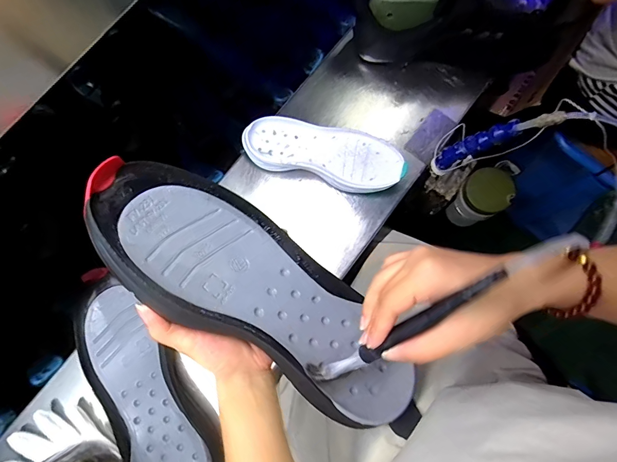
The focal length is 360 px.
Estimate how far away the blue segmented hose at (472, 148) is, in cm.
48.1
